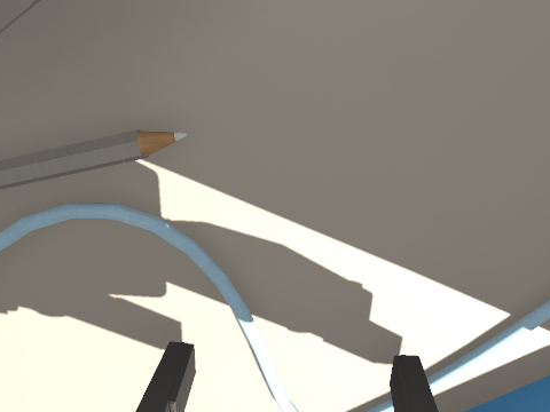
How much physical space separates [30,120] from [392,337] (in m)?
0.12

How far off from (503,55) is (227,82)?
6.6cm

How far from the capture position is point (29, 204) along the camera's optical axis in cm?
14.4

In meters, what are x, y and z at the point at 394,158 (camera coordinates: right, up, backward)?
(0.031, 0.012, -0.128)

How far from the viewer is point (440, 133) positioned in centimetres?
12.4

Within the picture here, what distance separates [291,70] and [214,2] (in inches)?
0.91

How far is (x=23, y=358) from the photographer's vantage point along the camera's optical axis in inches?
6.72

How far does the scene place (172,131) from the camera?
0.13 m

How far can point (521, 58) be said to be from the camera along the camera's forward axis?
11.4cm

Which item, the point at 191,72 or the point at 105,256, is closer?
the point at 191,72

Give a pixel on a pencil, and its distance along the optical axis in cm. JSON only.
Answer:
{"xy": [53, 163], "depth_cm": 12.9}

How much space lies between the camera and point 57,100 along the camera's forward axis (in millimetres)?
129

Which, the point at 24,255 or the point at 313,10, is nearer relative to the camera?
the point at 313,10

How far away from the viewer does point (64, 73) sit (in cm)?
12.6

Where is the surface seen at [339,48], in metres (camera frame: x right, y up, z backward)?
(0.015, 0.037, -0.117)

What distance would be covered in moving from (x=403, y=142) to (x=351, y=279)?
44mm

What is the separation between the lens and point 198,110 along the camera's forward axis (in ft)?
0.42
